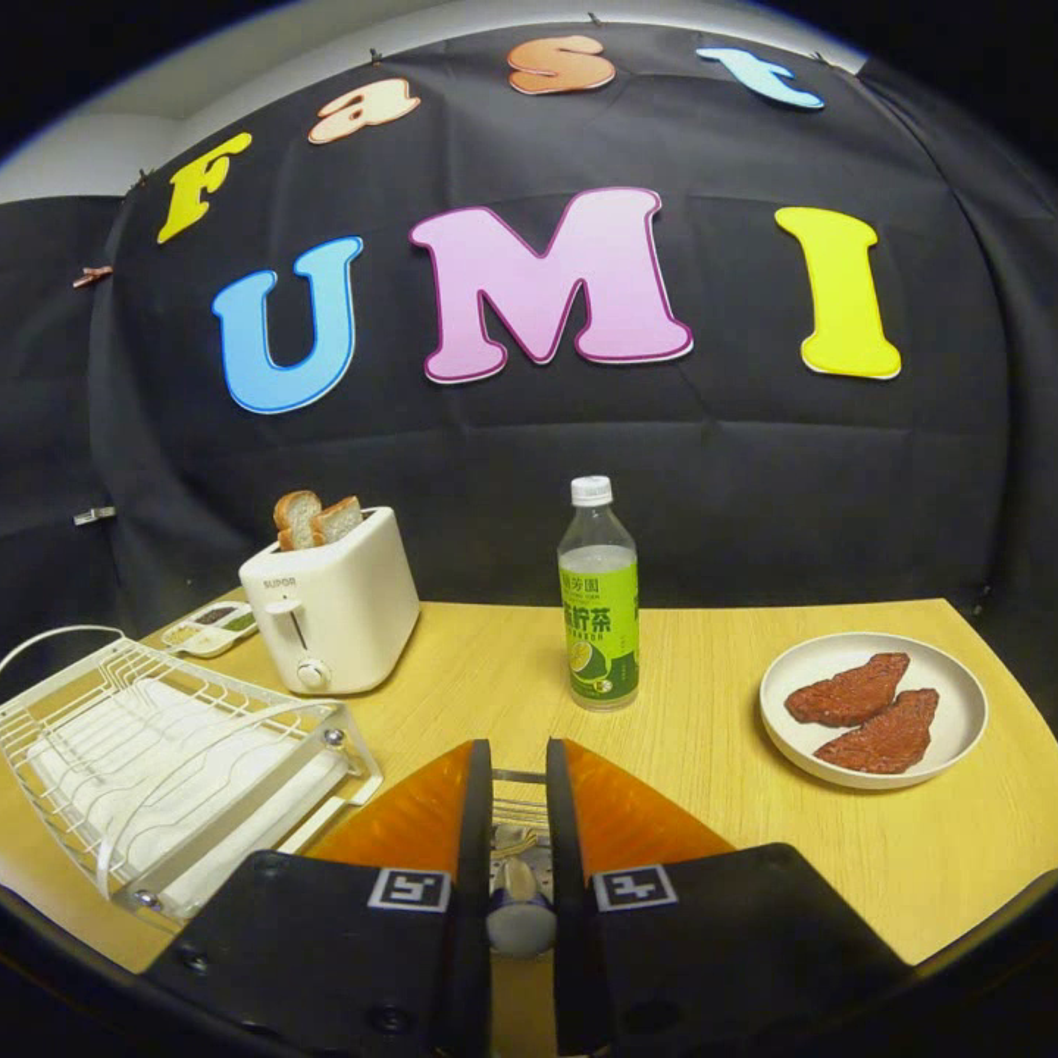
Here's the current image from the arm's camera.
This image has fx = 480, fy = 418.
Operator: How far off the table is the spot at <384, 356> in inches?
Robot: 15.5 in
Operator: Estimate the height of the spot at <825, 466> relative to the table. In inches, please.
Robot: 6.3 in
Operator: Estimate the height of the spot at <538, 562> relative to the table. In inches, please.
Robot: 1.7 in
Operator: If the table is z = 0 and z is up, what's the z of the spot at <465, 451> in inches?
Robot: 8.8 in
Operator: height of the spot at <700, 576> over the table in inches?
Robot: 0.0 in
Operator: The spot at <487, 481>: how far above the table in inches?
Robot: 6.9 in
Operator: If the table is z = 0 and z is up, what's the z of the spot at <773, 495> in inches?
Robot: 4.8 in
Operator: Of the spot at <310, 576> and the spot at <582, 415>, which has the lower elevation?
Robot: the spot at <310, 576>
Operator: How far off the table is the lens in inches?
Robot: 10.9 in
